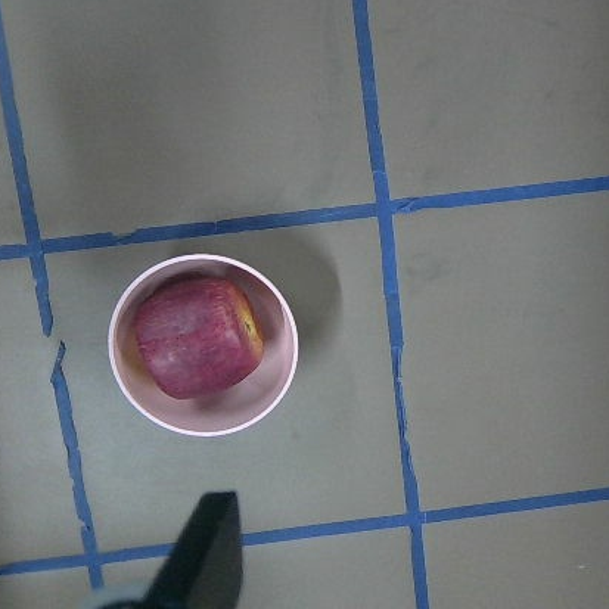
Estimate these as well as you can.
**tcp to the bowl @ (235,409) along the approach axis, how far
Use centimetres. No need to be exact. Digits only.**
29

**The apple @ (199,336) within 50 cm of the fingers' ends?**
Yes.

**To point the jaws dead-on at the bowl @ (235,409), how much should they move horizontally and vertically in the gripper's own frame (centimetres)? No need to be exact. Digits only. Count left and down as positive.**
[12, 7]

